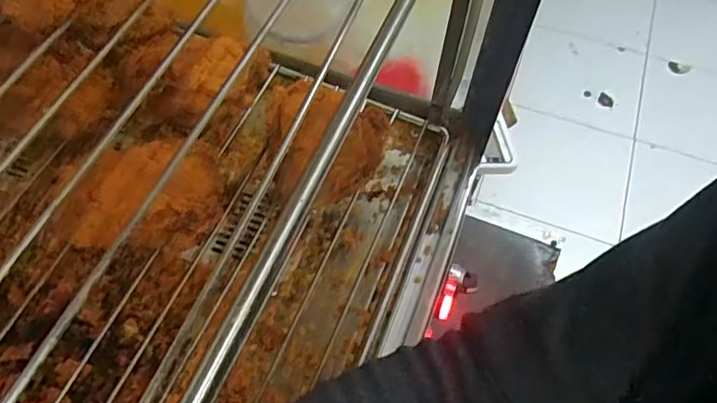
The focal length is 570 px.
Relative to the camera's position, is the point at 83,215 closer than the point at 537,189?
Yes

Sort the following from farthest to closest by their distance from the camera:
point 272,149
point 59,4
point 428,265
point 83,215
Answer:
point 428,265
point 272,149
point 83,215
point 59,4

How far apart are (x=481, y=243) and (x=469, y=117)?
0.163 m

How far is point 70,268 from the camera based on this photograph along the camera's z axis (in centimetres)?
39.7

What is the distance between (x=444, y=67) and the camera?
1.361 feet

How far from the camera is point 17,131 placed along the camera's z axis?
14.04 inches

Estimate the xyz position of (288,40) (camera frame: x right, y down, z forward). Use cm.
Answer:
(-5.7, -13.2, 46.8)

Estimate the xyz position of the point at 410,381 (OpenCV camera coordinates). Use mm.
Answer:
(23, 79, 251)

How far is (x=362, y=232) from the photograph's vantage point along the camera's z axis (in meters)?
0.420

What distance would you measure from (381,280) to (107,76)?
23.3 centimetres

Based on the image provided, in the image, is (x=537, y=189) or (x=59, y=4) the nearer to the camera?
(x=59, y=4)

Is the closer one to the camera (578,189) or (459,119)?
(459,119)

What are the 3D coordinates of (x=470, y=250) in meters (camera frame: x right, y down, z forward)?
(0.112, 0.049, 0.570)

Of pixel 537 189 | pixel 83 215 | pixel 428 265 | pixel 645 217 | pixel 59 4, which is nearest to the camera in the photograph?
pixel 59 4

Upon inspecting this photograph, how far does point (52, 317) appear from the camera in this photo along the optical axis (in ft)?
1.250

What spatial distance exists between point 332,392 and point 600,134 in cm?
171.0

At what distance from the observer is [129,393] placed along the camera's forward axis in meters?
0.356

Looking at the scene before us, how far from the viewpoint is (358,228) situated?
1.383 ft

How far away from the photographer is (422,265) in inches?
16.13

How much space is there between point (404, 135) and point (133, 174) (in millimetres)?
221

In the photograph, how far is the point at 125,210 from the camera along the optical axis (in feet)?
1.046

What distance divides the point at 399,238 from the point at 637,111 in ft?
5.427

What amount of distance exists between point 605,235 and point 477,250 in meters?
1.368
